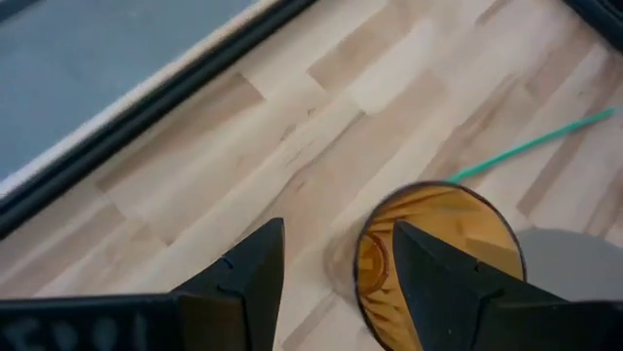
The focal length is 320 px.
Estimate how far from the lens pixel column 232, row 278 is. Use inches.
2.5 in
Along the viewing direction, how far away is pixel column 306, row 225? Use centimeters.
30.2 cm
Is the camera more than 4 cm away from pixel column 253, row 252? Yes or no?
Yes
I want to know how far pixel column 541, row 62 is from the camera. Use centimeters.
39.0 cm
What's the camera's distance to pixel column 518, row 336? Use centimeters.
5.1 cm
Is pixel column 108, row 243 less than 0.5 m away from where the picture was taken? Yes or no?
Yes
